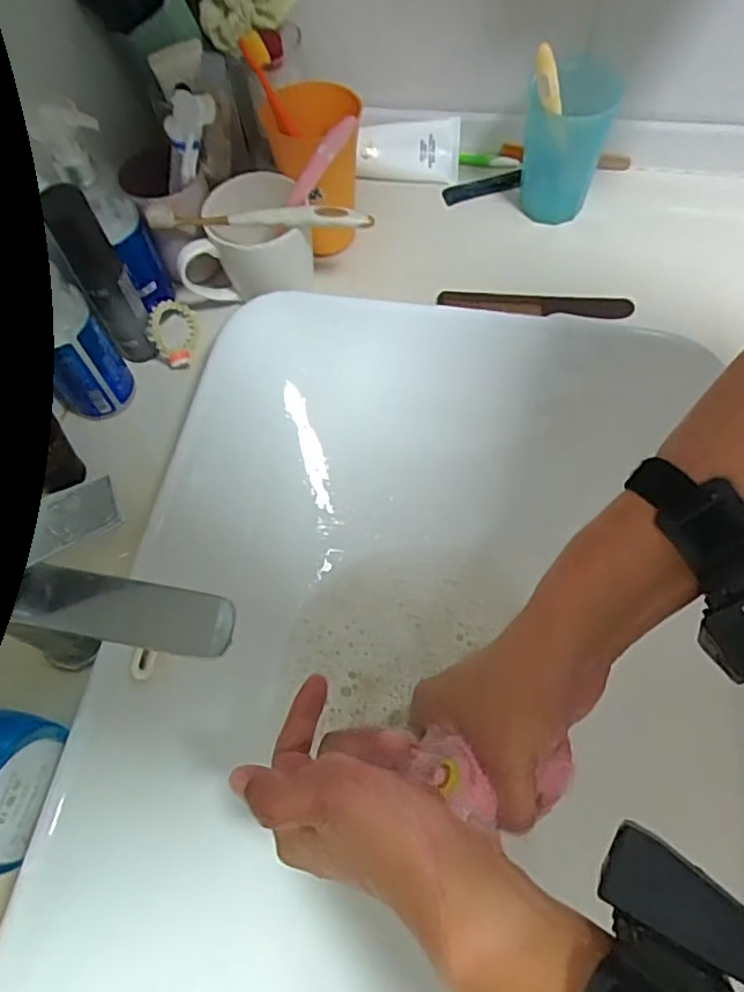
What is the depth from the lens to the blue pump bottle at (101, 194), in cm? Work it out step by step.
Edge pixels: (44, 103), (175, 298)
Actual size across the view ≈ 18.6 cm
Apparent size = sqrt((175 - 44)^2 + (298 - 103)^2) = 235 px
Focal length ≈ 650 px
Distance = focal length * actual size / apparent size = 650 * 18.6 / 235 = 51.4 cm
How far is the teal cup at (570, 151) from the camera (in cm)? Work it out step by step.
Edge pixels: (585, 59), (535, 222)
Actual size across the view ≈ 15.5 cm
Apparent size = sqrt((585 - 535)^2 + (222 - 59)^2) = 170 px
Distance = focal length * actual size / apparent size = 650 * 15.5 / 170 = 59.3 cm
